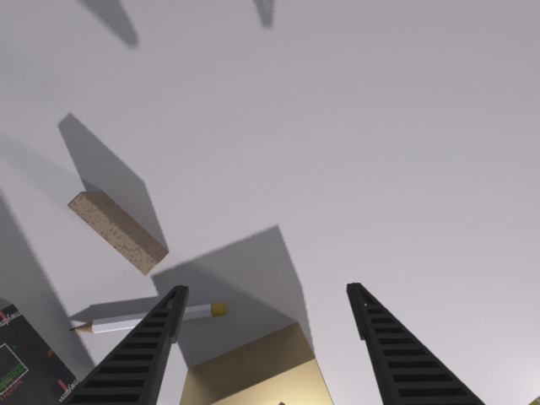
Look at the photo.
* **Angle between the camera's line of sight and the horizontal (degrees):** 83 deg
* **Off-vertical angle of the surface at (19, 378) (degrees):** 0 deg
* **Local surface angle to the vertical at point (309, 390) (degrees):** 90 deg
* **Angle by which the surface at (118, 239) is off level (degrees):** 0 deg
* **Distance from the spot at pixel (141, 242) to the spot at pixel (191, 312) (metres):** 0.06 m
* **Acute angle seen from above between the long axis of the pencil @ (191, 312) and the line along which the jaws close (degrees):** 5 deg
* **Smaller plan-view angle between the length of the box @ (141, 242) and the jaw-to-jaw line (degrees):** 45 deg
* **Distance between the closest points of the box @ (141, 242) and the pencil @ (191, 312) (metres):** 0.03 m
